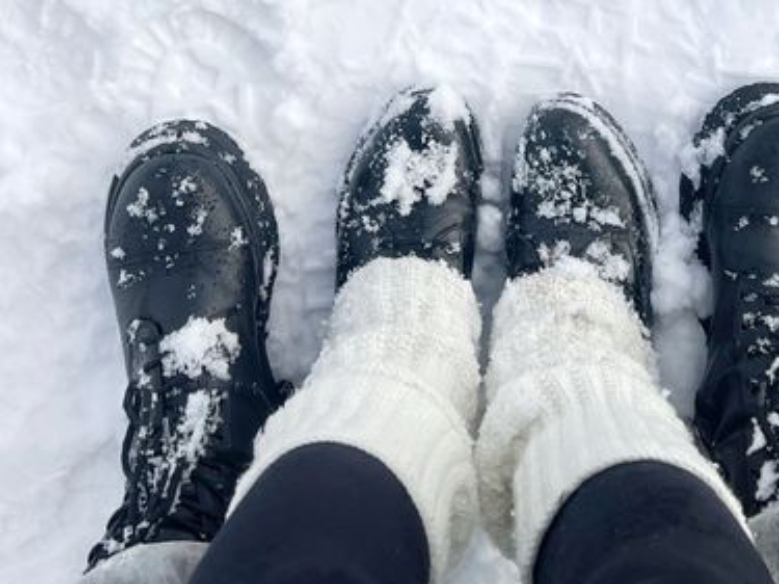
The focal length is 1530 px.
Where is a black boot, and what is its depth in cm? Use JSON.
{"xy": [190, 329], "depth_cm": 99.8}
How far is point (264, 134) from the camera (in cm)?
104.2
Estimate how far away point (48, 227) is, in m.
1.041
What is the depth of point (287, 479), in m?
0.785
